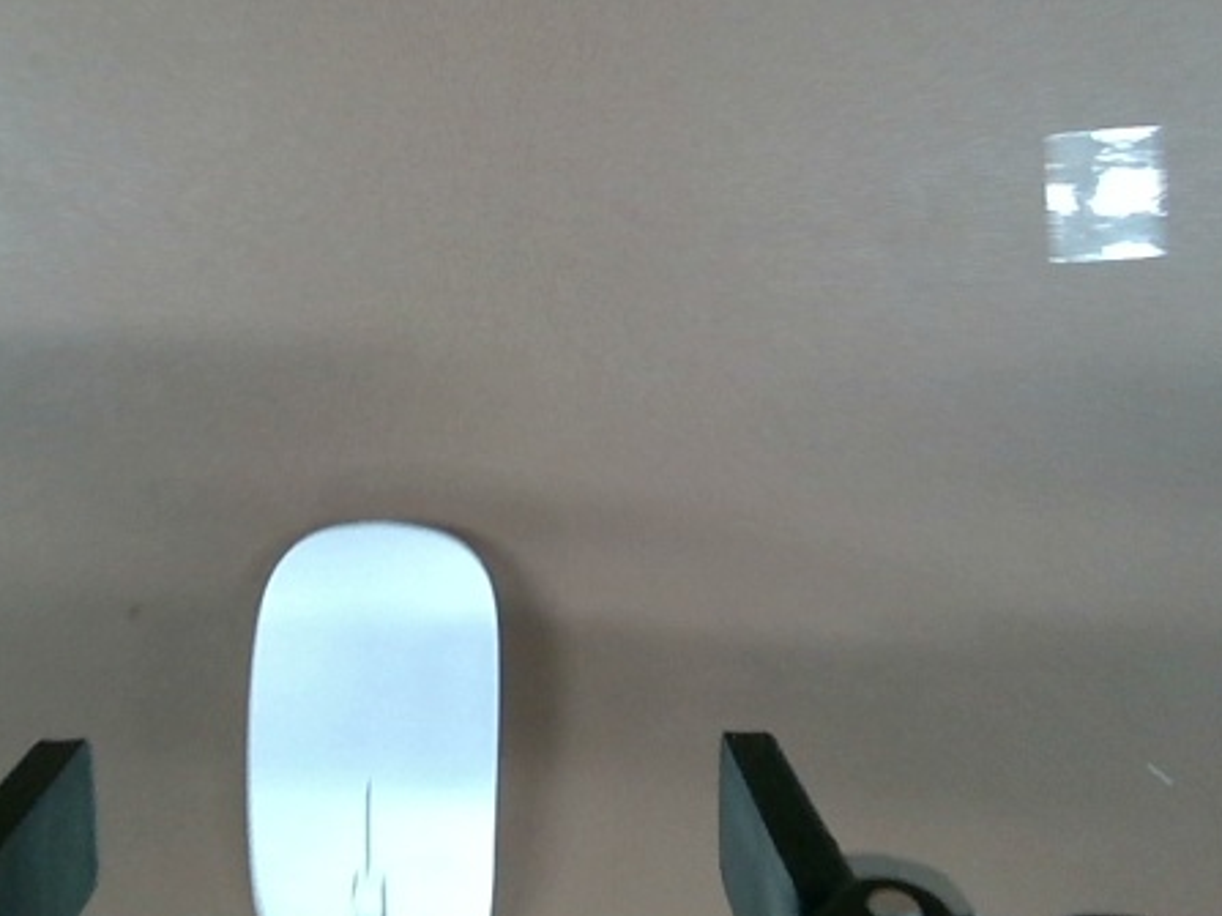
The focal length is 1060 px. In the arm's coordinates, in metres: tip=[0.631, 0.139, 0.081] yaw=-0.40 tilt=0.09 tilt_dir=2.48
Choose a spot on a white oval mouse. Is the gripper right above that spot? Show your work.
White oval mouse: pixel (375, 652)
Going straight down, the gripper lands at: (464, 607)
Error right in the picture ≈ -0.020 m
Error up in the picture ≈ -0.011 m
Picture right, in the arm's axes = (cos(yaw), sin(yaw)) = (cos(-0.40), sin(-0.40)) = (0.921, -0.389)
Picture up, in the arm's axes = (-sin(yaw), cos(yaw)) = (0.389, 0.921)
Move = error right * picture right + error up * picture up = -0.020 * (0.921, -0.389) + (-0.011) * (0.389, 0.921) = (-0.023, -0.002) m
Goal = tip + move = (0.631, 0.139) + (-0.023, -0.002) = (0.608, 0.137) m
Length of the move = sqrt((-0.023)^2 + (-0.002)^2) = 0.023 m
Lined up (within 0.02 m)? 0.023 >= 0.02, so no
